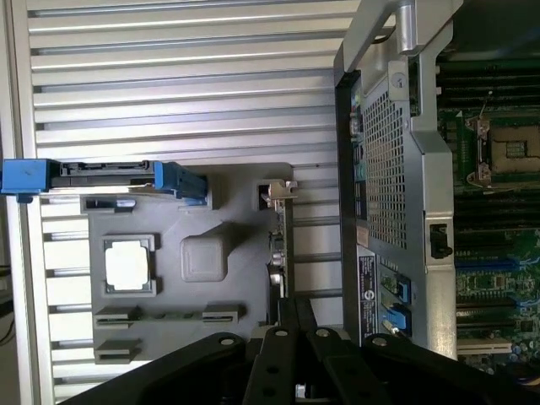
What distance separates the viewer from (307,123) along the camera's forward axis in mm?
357

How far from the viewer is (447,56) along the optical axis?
0.327 metres

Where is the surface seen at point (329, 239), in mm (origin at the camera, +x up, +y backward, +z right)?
(-35, -358, 65)

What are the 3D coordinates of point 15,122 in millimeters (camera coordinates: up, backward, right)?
(91, -359, -277)

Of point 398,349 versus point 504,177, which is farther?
point 504,177

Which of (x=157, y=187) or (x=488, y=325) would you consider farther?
(x=488, y=325)

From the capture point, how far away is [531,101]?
0.331 metres

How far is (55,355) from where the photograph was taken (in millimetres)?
361

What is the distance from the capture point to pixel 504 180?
33.2 centimetres

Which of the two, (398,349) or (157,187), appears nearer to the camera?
(398,349)

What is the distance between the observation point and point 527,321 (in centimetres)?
33.6

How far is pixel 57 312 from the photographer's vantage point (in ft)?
1.185

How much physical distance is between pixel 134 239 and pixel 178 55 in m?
0.202

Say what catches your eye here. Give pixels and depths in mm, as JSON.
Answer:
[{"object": "gpu", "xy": [279, 245], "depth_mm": 281}]

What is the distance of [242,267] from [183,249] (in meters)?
0.149

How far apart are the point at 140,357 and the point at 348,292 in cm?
23.2

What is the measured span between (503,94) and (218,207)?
0.312 meters

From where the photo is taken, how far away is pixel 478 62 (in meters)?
0.331
